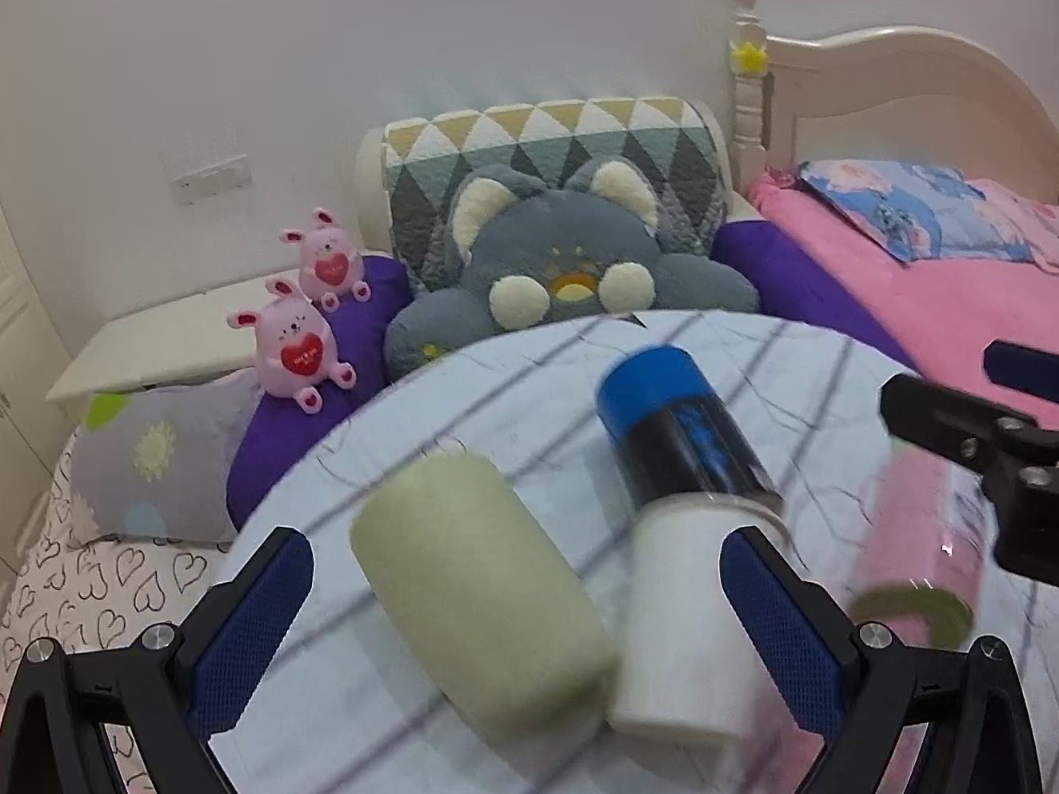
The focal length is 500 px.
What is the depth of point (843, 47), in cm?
75.4
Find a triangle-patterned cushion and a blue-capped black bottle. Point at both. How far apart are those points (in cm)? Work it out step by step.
Triangle-patterned cushion: pixel (549, 139), depth ≈ 84.8 cm
Blue-capped black bottle: pixel (685, 423), depth ≈ 21.4 cm
Offset in the image plane ≈ 48.3 cm
Depth offset = 84.8 - 21.4 = 63.4 cm
Distance = √(offset in the image plane² + depth offset²) = √(48.3² + 63.4²) = 79.7 cm
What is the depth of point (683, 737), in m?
0.137
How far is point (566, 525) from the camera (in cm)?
25.0
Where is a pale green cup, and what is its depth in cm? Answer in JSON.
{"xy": [481, 595], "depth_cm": 16.1}
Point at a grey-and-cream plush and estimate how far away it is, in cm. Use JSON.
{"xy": [565, 263], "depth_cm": 77.9}
